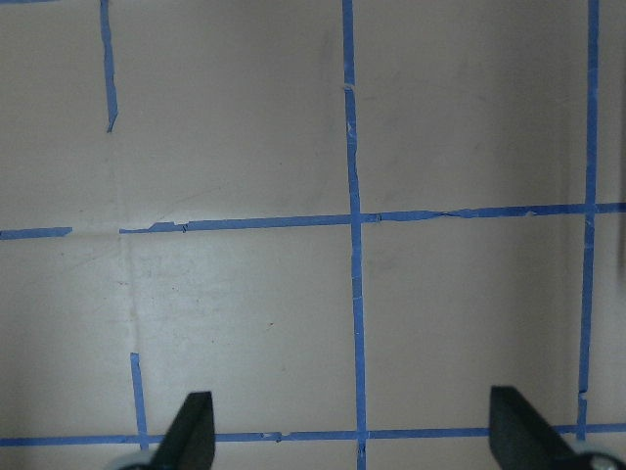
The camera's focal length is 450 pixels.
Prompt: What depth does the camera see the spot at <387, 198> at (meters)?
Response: Depth: 0.47 meters.

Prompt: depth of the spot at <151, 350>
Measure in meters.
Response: It's about 0.50 meters away.

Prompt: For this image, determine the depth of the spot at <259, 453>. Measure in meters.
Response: 0.51 meters, roughly.

